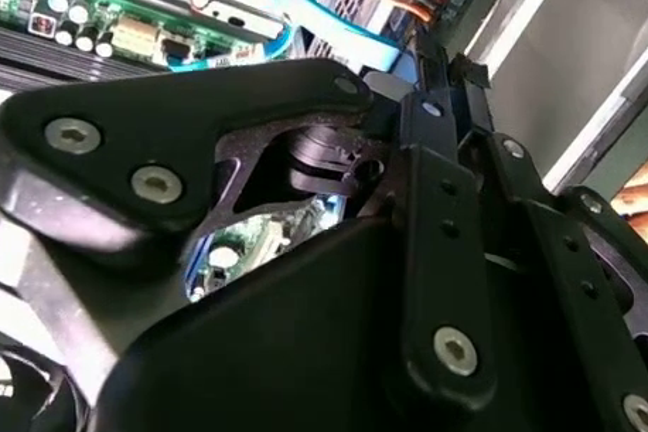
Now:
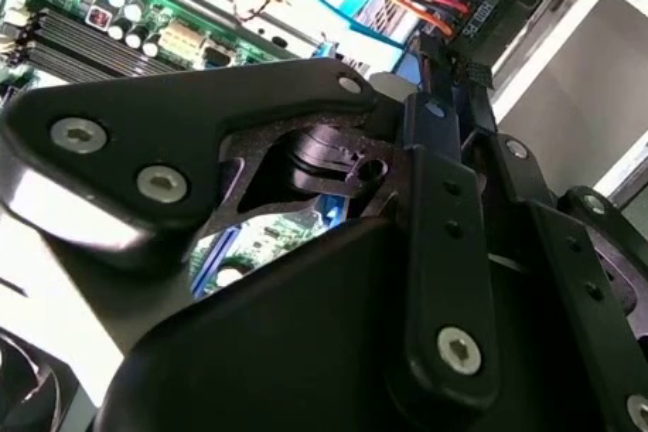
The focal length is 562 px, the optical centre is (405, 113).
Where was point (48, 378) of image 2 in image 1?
[63, 382]
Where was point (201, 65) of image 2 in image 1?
[163, 60]
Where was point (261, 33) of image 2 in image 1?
[215, 15]
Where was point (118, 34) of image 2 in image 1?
[66, 39]
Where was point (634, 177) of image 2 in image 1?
[611, 125]
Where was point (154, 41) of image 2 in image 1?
[107, 41]
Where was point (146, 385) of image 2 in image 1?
on the gripper
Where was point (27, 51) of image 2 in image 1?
out of view
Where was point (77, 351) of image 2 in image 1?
on the gripper
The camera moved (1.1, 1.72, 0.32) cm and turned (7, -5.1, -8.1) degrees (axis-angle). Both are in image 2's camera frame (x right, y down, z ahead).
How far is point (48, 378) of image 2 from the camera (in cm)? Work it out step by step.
Same point in image 1: (63, 382)
Lens distortion: small
With the camera's turn undone = (63, 382) rotated by (-7, 5.1, 8.1) degrees = (71, 405)
Shift in y = 405 - 378 = 27 px
Pixels from centre = 405 - 113 = 292 px
Depth = (focal length * move down - pixels from centre * move ahead) / shift = (562 * 1.72 - 292 * 0.32) / 27 = (966.64 - 93.44) / 27 = 873.2 / 27 = 32.3 cm
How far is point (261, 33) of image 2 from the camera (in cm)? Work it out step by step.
Same point in image 1: (215, 15)
Lens distortion: small
With the camera's turn undone = (215, 15) rotated by (-7, 5.1, 8.1) degrees = (282, 65)
Shift in y = 65 - 33 = 32 px
Pixels from centre = 65 - 113 = -48 px
Depth = (focal length * move down - pixels from centre * move ahead) / shift = (562 * 1.72 - (-48) * 0.32) / 32 = (966.64 - (-15.36)) / 32 = 982 / 32 = 30.7 cm
